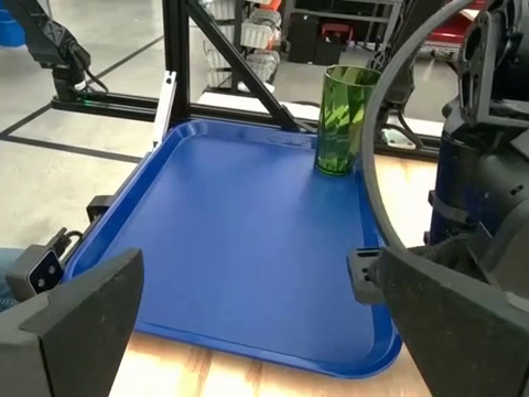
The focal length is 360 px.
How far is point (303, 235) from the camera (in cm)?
46.6
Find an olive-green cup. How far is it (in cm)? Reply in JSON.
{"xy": [347, 106], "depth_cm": 50.2}
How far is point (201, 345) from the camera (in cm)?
31.9
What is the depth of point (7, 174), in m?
2.108
